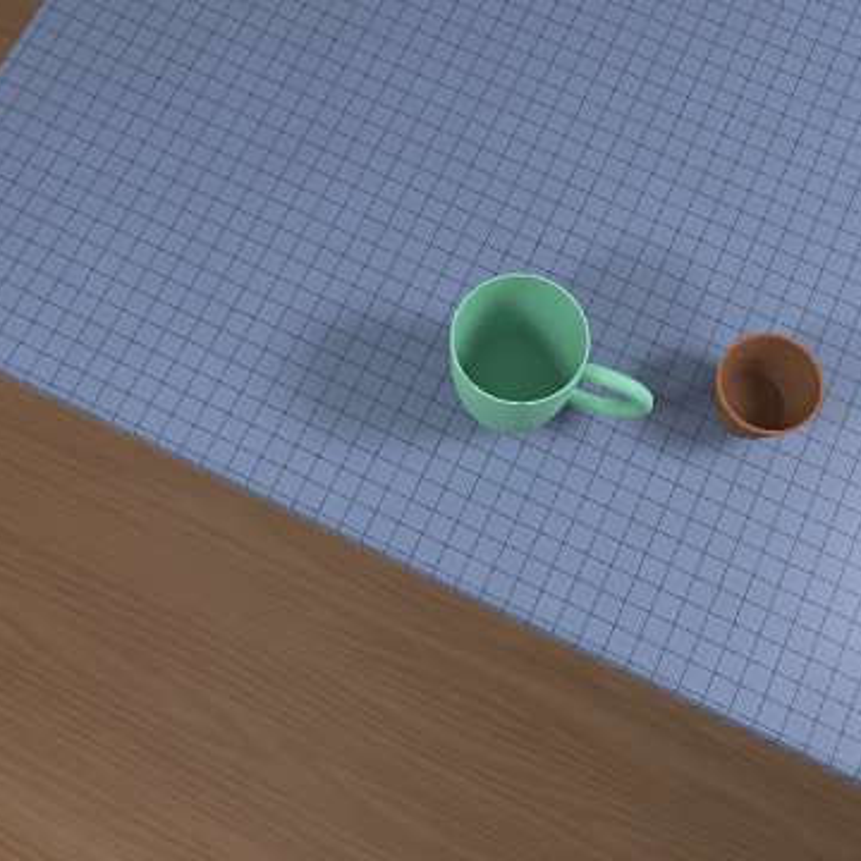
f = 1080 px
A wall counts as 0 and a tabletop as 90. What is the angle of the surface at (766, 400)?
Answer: 89 deg
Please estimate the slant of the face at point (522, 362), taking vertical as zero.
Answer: 90 deg
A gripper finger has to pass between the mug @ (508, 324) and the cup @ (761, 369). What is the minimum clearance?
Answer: 3.6 cm
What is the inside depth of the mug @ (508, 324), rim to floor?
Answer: 7.5 cm
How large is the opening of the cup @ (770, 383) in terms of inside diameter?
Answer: 5.3 cm
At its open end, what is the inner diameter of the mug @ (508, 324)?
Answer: 6.9 cm
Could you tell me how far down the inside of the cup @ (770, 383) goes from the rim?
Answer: 3.8 cm
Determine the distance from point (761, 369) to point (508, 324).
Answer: 14.7 cm
